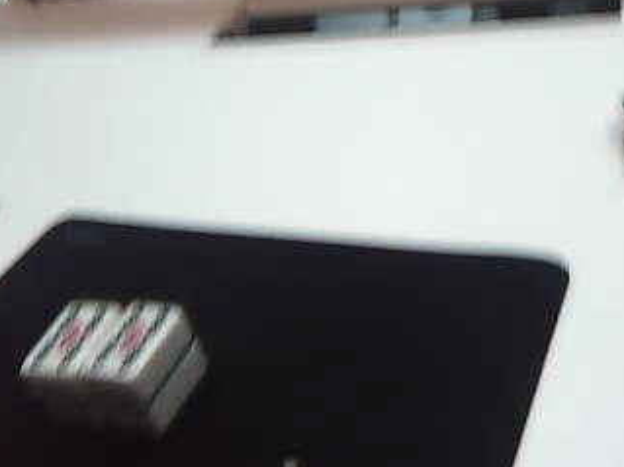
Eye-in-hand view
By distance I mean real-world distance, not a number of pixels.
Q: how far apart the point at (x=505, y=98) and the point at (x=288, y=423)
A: approximately 30.1 centimetres
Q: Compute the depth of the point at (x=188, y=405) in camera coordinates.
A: approximately 46.6 centimetres
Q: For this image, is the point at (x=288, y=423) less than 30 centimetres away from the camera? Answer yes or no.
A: no
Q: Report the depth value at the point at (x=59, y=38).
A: approximately 93.7 centimetres
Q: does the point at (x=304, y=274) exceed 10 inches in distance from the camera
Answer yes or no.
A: yes
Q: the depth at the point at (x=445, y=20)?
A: approximately 74.7 centimetres
